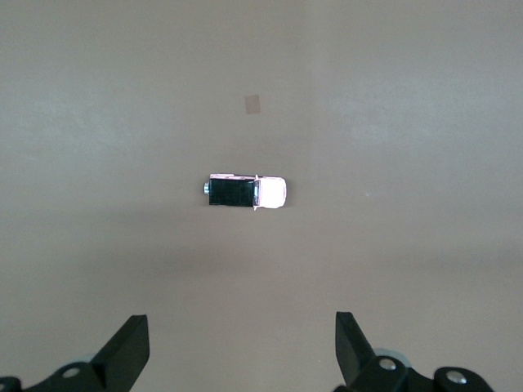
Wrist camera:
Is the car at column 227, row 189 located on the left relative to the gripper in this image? yes
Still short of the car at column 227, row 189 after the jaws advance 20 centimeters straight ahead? yes
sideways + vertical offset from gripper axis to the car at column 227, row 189 left: 4.8 centimeters, up: 4.8 centimeters
